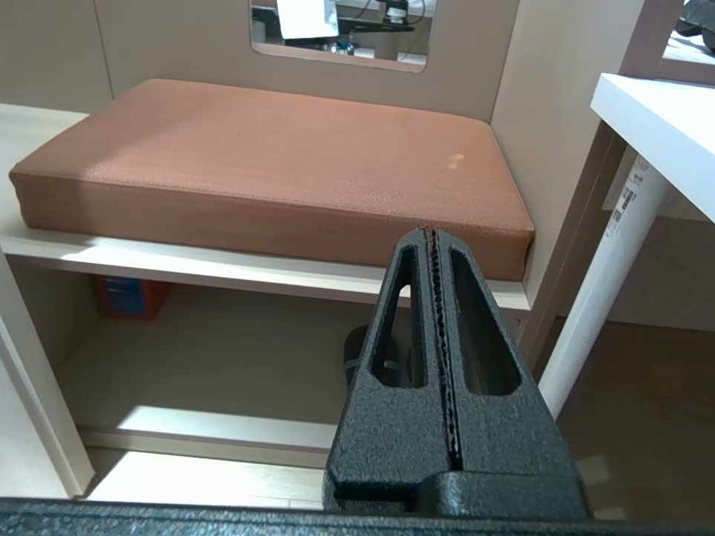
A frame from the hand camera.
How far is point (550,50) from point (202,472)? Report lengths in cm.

86.4

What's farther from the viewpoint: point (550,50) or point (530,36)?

point (530,36)

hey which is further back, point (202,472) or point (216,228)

point (202,472)

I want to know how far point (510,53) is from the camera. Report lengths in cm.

88.1

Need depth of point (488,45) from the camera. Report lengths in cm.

89.9

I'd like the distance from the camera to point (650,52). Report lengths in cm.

43.4

